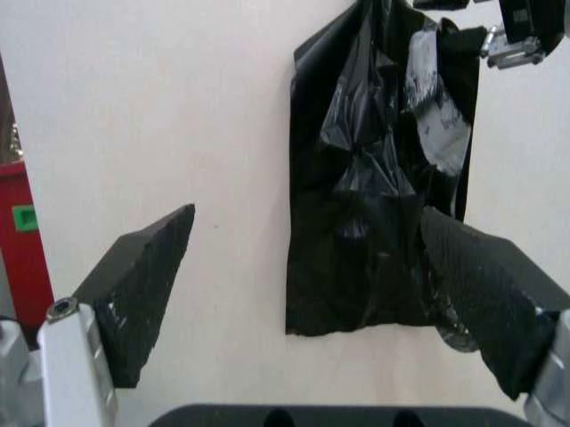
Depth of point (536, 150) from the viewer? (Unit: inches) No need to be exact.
22 in.
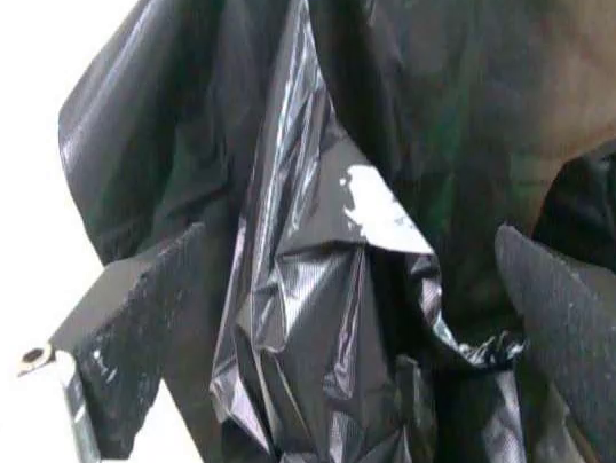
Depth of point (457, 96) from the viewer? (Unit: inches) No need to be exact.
9 in.
